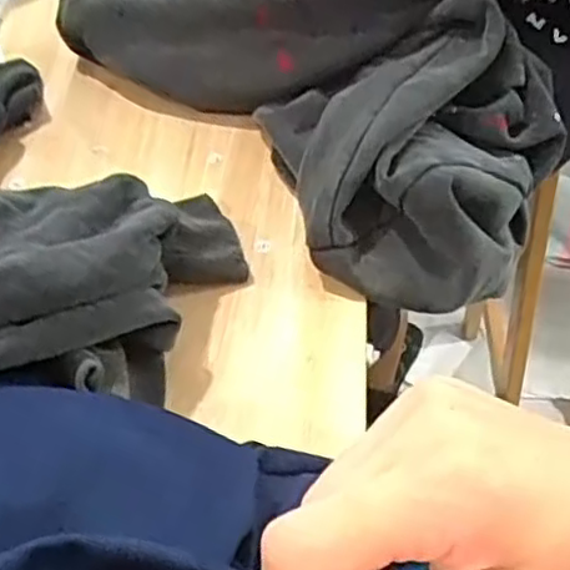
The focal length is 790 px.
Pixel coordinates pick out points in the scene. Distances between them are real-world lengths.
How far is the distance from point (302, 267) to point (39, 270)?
7.43 inches

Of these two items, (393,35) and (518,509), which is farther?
(393,35)

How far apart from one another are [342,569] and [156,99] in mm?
503

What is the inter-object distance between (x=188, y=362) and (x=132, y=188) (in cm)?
11.4

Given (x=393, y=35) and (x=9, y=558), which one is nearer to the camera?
(x=9, y=558)

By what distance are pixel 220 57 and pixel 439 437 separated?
0.46 meters

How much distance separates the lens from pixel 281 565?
0.18 meters

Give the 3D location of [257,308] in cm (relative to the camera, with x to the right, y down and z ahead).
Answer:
(-1.7, 1.5, 50.7)

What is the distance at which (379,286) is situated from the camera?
0.51 m

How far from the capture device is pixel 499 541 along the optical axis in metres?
0.18

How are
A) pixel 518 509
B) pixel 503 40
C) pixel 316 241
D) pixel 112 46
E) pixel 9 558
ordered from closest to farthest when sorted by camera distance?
pixel 518 509 → pixel 9 558 → pixel 316 241 → pixel 503 40 → pixel 112 46

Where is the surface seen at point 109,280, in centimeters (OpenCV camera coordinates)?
(-8.8, -0.2, 40.5)

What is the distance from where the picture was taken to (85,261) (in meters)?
0.40

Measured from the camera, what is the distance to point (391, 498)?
0.586 ft

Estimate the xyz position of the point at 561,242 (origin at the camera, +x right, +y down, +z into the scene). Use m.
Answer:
(0.538, -0.082, 1.512)

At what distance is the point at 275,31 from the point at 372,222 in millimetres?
159

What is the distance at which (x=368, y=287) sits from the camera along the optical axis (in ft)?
1.66

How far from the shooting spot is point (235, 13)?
0.57 metres

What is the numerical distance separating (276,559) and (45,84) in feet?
1.80

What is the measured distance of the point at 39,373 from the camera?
0.38 meters

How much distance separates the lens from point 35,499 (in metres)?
0.29

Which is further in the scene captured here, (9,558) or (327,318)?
(327,318)

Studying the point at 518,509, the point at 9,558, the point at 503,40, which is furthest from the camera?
the point at 503,40
